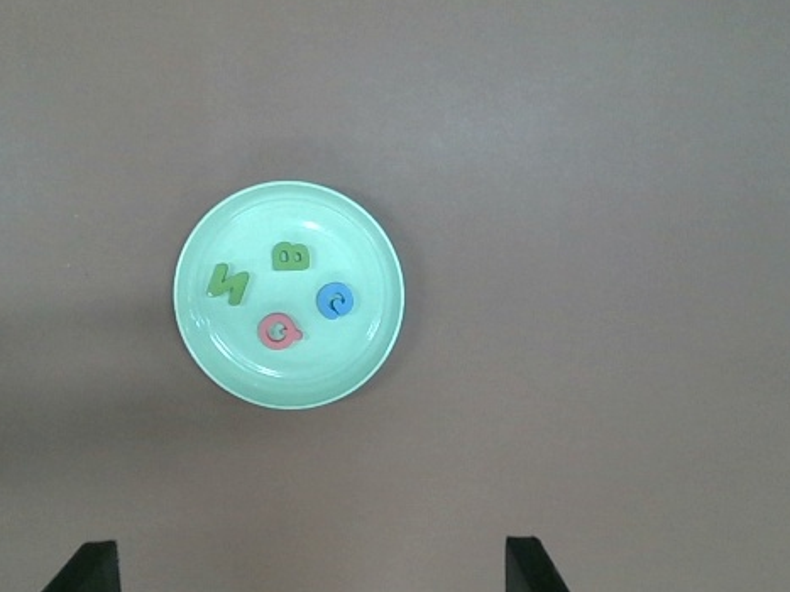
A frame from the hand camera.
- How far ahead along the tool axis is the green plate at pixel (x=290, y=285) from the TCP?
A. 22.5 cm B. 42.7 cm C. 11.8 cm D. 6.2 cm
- B. 42.7 cm
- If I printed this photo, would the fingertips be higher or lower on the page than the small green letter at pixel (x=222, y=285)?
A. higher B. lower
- B. lower
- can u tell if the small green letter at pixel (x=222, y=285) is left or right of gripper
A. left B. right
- A. left
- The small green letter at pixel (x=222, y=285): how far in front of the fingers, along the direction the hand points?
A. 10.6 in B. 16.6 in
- B. 16.6 in
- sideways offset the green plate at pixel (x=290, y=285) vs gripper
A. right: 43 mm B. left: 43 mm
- B. left: 43 mm
